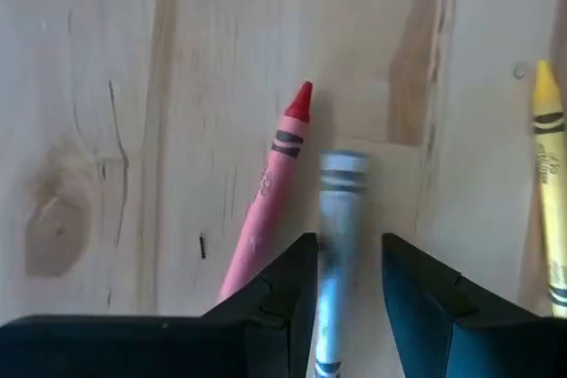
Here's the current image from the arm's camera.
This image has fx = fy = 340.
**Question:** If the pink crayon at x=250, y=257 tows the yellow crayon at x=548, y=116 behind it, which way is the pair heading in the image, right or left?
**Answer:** left

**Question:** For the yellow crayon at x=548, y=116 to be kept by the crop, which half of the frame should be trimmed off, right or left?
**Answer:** left

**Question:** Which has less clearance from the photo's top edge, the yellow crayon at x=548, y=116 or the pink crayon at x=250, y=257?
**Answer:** the yellow crayon

